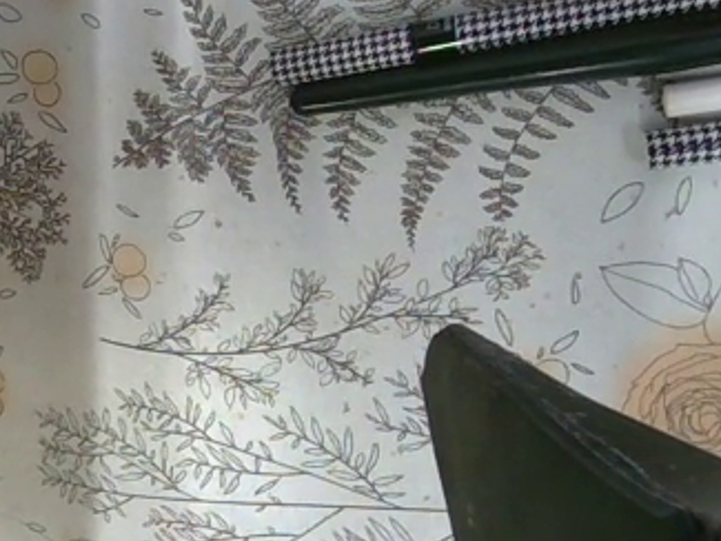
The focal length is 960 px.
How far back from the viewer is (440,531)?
265mm

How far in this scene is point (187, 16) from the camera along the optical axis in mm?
248

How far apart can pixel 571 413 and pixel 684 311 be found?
145 mm

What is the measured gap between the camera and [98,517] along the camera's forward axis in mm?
281

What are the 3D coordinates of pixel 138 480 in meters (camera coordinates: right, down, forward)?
(-0.065, 0.061, 0.277)

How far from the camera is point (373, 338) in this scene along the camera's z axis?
0.258 metres

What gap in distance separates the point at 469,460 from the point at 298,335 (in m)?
0.132

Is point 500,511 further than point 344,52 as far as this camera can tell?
No

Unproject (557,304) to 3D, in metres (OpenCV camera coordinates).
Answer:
(0.047, 0.008, 0.249)

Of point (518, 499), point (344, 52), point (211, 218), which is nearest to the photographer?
point (518, 499)

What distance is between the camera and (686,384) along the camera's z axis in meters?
0.248

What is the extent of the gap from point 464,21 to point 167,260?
101 millimetres

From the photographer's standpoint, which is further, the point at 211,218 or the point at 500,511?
the point at 211,218

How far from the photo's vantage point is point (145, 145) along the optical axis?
0.257 m

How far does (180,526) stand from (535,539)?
0.189 m

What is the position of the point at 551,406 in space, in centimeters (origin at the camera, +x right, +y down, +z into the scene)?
(2.0, 1.5, 11.2)

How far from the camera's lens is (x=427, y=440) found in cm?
26.1

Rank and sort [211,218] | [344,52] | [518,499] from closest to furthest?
1. [518,499]
2. [344,52]
3. [211,218]

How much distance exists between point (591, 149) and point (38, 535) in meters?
0.194

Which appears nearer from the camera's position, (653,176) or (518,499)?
(518,499)

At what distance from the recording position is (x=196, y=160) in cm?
25.5

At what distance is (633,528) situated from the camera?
0.085 metres

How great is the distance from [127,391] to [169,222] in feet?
0.170
